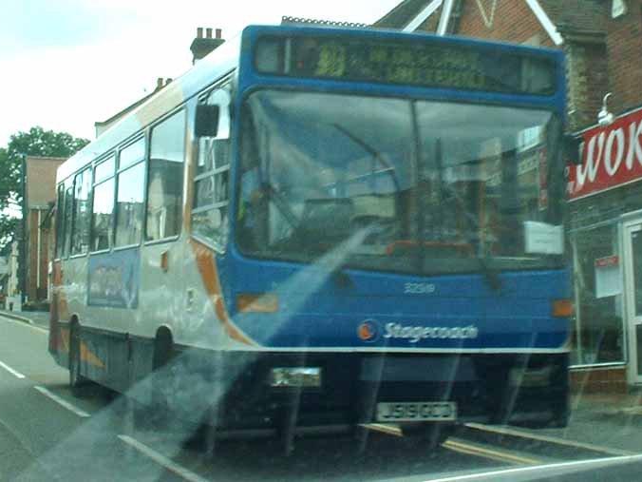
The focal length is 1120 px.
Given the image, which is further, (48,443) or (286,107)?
(48,443)

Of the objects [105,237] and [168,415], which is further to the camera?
[105,237]

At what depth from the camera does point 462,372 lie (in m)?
8.43

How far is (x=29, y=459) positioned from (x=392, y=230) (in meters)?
3.64

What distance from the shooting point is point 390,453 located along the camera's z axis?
9.61 m

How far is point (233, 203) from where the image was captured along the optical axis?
314 inches

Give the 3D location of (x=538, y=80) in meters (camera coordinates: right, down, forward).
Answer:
(1.73, -1.28, 8.95)

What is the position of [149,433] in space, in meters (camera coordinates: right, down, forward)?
(-1.69, 1.89, 11.06)

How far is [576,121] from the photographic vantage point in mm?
17686

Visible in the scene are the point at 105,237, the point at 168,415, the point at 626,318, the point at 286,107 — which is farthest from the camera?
the point at 626,318

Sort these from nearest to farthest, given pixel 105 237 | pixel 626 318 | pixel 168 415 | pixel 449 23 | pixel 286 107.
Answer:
1. pixel 286 107
2. pixel 168 415
3. pixel 105 237
4. pixel 626 318
5. pixel 449 23

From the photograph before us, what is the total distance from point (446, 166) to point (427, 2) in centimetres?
1826

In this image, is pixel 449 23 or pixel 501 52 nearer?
pixel 501 52

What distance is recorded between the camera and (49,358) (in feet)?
73.1

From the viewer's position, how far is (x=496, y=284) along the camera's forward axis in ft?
27.9

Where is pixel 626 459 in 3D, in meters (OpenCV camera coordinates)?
(0.87, 0.63, 3.22)

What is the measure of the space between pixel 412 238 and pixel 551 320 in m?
1.33

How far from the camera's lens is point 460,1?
2188 centimetres

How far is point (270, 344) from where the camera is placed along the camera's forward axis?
310 inches

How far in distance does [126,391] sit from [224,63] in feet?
13.6

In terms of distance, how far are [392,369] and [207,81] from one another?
2706 millimetres

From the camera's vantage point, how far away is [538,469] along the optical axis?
3.22 m

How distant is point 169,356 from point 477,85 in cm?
337
